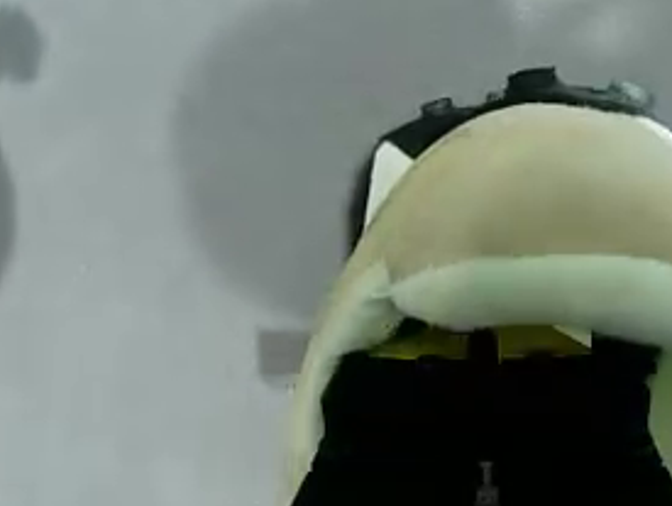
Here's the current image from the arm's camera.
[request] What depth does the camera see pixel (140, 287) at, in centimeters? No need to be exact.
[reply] 19 cm
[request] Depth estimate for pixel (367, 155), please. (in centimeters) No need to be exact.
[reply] 16 cm
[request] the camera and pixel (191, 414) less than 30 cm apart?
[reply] Yes
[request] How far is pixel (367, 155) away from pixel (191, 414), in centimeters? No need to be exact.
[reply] 12 cm
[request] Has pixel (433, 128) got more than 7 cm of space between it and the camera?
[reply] Yes
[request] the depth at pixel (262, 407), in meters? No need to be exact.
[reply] 0.19 m
